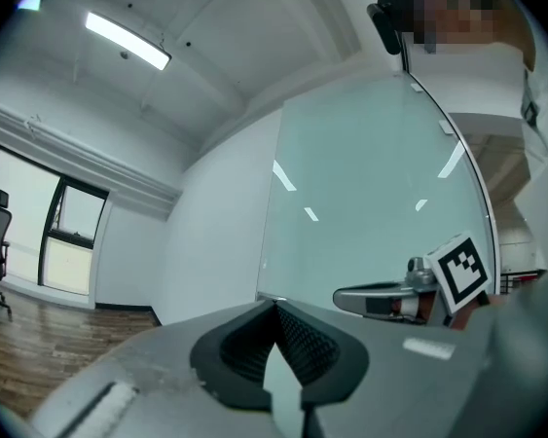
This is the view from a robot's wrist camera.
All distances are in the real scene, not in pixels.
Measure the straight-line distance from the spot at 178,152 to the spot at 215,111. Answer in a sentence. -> The distance from the spot at 178,152 to the spot at 215,111 is 97 cm.
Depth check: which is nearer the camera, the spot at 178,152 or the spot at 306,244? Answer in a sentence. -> Of the spot at 178,152 and the spot at 306,244, nearest the camera position is the spot at 306,244.
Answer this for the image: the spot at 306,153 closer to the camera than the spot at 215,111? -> Yep
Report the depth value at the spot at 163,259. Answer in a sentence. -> The image puts the spot at 163,259 at a depth of 174 cm.
